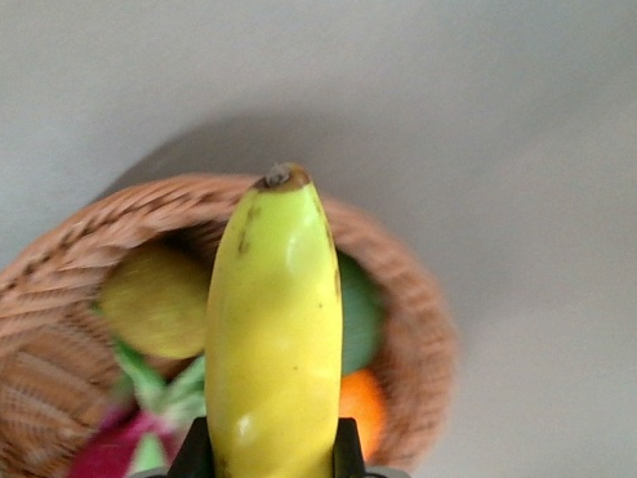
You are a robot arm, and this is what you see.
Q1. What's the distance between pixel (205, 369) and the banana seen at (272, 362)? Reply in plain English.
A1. The banana seen at (272, 362) lies at a distance from pixel (205, 369) of about 1 in.

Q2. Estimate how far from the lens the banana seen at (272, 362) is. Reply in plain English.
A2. The banana seen at (272, 362) is at a depth of 5 in.

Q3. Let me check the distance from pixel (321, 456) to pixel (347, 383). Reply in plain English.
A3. The segment joining pixel (321, 456) and pixel (347, 383) has a length of 6 in.

